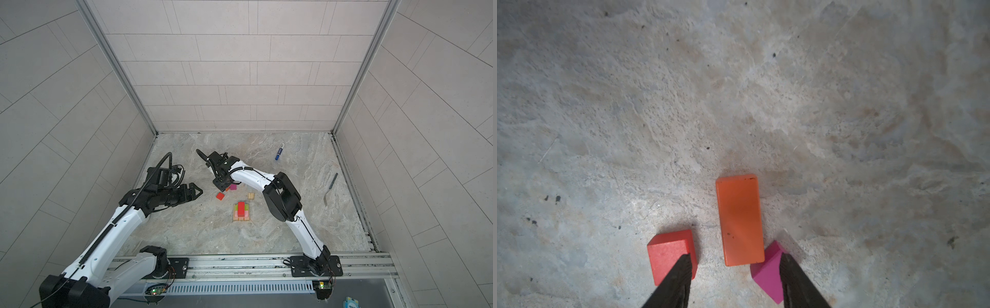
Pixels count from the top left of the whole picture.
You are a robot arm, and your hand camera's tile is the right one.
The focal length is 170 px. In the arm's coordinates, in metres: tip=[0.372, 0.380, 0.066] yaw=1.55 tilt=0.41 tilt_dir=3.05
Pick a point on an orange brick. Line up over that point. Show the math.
Orange brick: pixel (741, 220)
Spot straight below the gripper: (731, 238)
Gap right in the picture ~ 0.007 m
Gap up in the picture ~ 0.013 m
Picture right, in the arm's axes = (cos(yaw), sin(yaw)) = (cos(1.55), sin(1.55)) = (0.021, 1.000)
Picture up, in the arm's axes = (-sin(yaw), cos(yaw)) = (-1.000, 0.021)
Move = gap right * picture right + gap up * picture up = 0.007 * (0.021, 1.000) + 0.013 * (-1.000, 0.021) = (-0.013, 0.007) m
Goal = tip + move = (0.372, 0.380) + (-0.013, 0.007) = (0.359, 0.387) m
Length of the move = sqrt((-0.013)**2 + 0.007**2) = 0.015 m
Lined up to begin with (within 0.02 m)? 0.015 < 0.02, so yes
